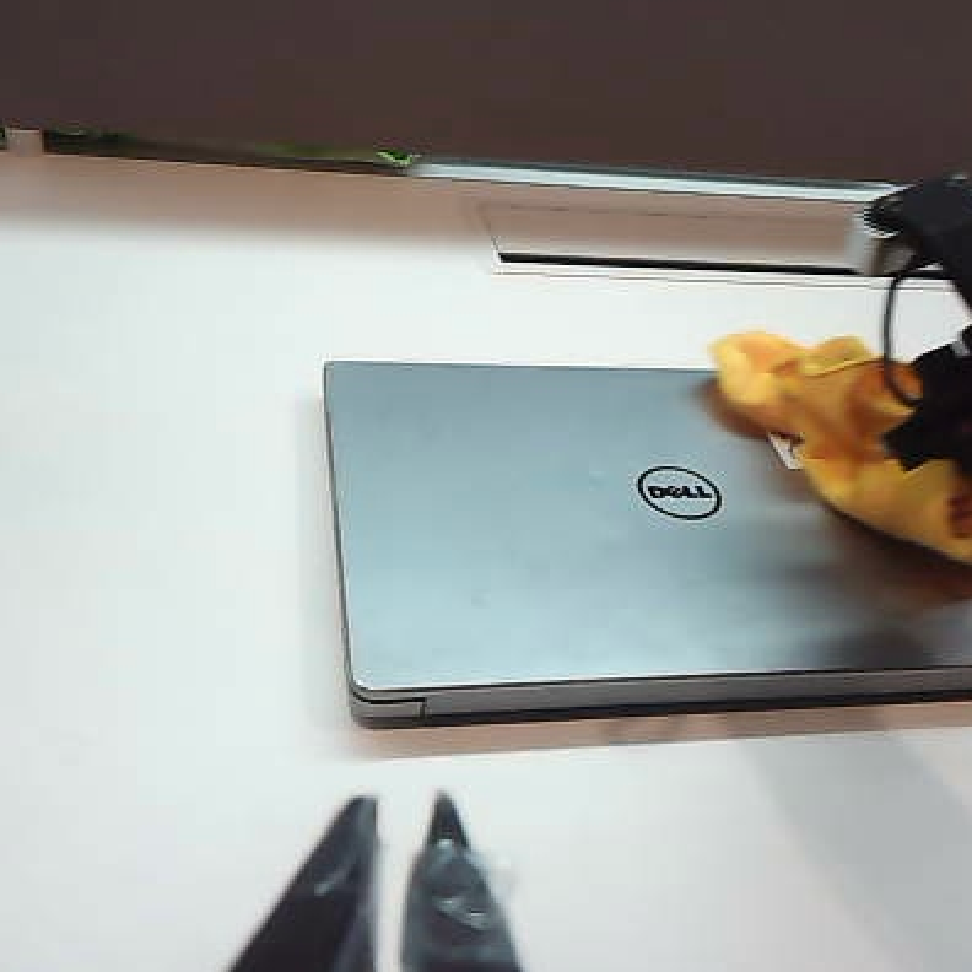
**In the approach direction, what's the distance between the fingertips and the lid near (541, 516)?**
~34.3 centimeters.

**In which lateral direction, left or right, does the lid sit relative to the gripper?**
Right.

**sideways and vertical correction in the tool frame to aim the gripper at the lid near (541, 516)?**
1.9 centimeters right; 20.8 centimeters down.

